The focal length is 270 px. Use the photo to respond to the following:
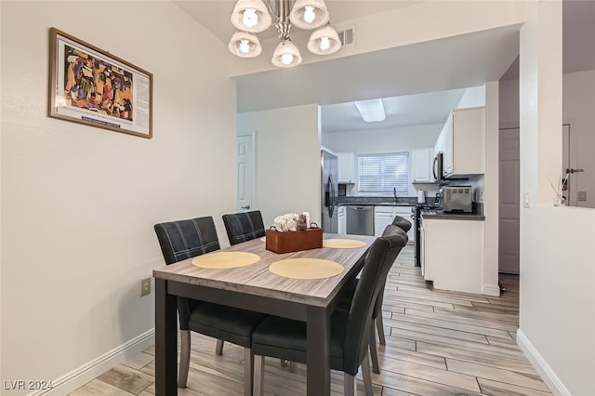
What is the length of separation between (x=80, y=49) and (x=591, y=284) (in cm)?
281

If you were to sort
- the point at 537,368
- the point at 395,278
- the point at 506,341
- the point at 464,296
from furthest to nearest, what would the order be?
the point at 395,278
the point at 464,296
the point at 506,341
the point at 537,368

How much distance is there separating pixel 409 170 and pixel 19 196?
6.04 m

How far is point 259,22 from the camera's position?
4.95ft

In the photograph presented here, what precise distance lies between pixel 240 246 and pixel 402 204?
4.49m

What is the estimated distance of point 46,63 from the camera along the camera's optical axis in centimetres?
140

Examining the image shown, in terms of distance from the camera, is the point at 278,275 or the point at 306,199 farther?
the point at 306,199

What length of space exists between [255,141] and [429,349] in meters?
3.23

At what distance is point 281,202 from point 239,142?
1.18 m

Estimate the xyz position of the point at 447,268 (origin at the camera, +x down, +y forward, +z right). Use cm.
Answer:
(78, 305, 168)

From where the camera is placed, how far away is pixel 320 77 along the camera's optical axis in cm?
279

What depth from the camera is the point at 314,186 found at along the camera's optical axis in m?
3.68

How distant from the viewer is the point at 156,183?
204cm

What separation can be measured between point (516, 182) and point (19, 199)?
482 centimetres

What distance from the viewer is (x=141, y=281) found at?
6.39 feet

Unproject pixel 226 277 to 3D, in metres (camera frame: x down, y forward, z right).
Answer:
(0.34, 1.18, -0.31)

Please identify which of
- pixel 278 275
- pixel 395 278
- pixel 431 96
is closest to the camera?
pixel 278 275

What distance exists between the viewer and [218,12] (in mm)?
2285

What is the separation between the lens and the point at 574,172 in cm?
328

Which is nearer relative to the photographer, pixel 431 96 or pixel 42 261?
pixel 42 261

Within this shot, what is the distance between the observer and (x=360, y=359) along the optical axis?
1.18 meters

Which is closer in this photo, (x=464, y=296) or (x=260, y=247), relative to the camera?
(x=260, y=247)

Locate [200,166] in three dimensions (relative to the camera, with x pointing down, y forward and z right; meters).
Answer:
(-0.28, 2.46, -0.87)
